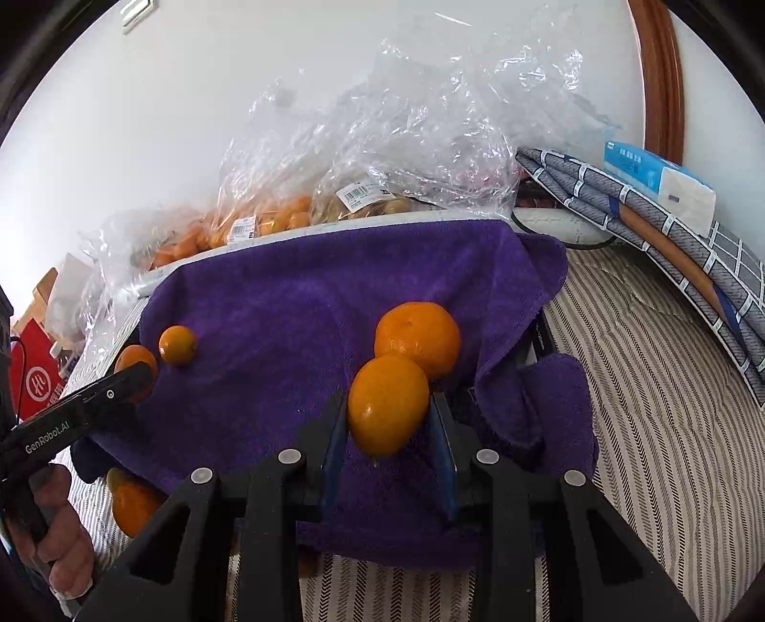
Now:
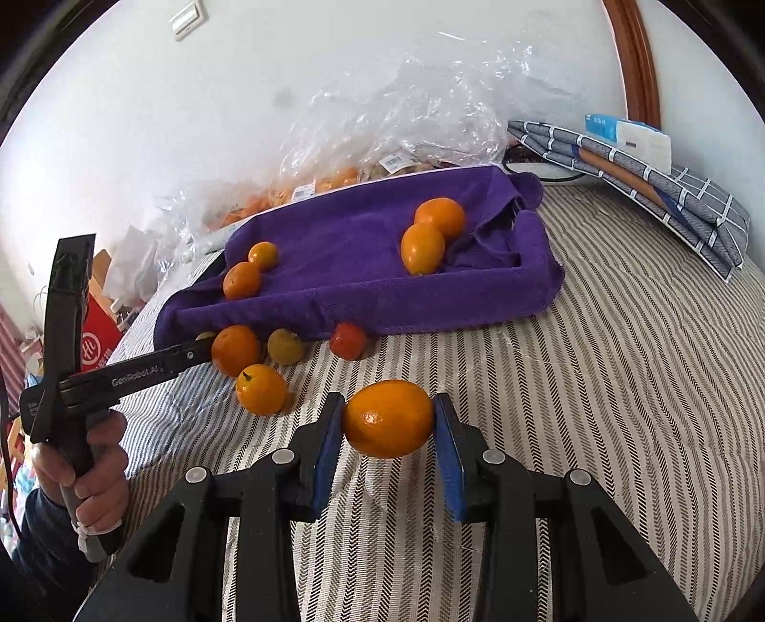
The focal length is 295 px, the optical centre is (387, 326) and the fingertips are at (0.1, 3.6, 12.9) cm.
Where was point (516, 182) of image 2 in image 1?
[530, 248]
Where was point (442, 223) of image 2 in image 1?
[423, 354]
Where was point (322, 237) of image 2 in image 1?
[256, 313]
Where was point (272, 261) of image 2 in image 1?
[187, 357]
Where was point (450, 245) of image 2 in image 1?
[438, 386]
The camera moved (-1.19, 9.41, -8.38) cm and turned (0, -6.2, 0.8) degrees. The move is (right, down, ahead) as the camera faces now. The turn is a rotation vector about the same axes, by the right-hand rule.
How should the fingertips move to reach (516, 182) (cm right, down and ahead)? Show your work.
Match in image 1: (530, 248)
Lens distortion: too large to triangulate
Depth ≈ 26.0 cm
Right of the camera ≈ 13.4 cm
Down from the camera ≈ -15.0 cm
From the fingertips = (right, down, depth) − fingertips = (13.4, -15.0, 26.0) − (0.1, 3.6, 12.9) = (13.3, -18.6, 13.1) cm
Between the fingers? no
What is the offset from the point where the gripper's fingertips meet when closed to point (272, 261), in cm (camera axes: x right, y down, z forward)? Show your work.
Match in image 1: (187, 357)
Lens distortion: too large to triangulate
Depth ≈ 29.1 cm
Right of the camera ≈ -12.1 cm
Down from the camera ≈ -6.8 cm
From the fingertips = (right, down, depth) − fingertips = (-12.1, -6.8, 29.1) − (0.1, 3.6, 12.9) = (-12.2, -10.4, 16.2) cm
Between the fingers? no
